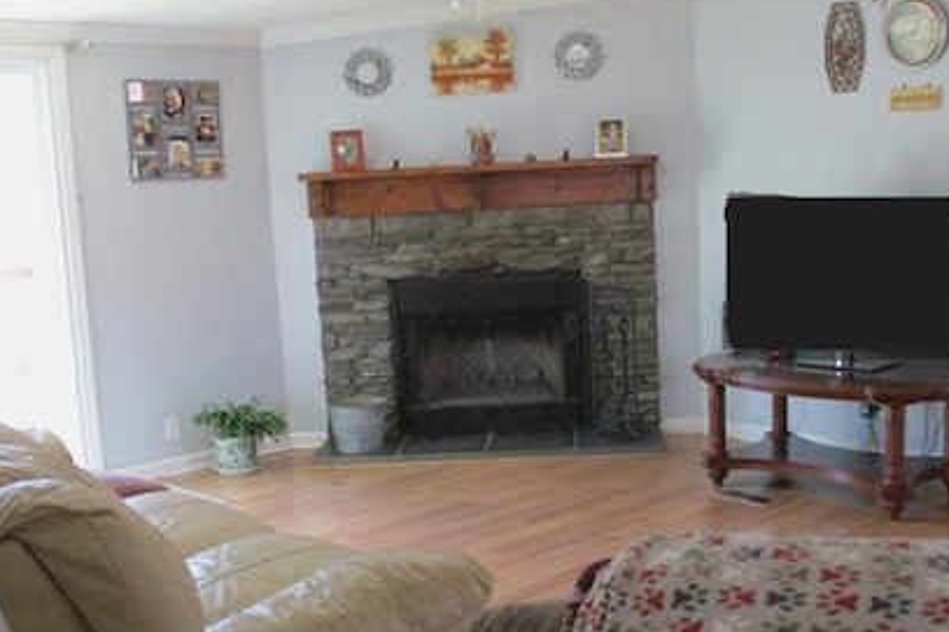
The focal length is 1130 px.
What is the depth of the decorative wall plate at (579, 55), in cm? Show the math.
Edge pixels: (579, 30), (579, 81)
Physical size: about 26.4 cm
Size in pixels = 81 - 30 = 51 px
Distance = focal length * physical size / size in pixels = 1130 * 26.4 / 51 = 584.9 cm
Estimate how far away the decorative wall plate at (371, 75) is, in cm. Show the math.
Edge pixels: (342, 72), (394, 72)
Physical size: about 27.6 cm
Size in pixels = 394 - 342 = 52 px
Distance = focal length * physical size / size in pixels = 1130 * 27.6 / 52 = 599.8 cm
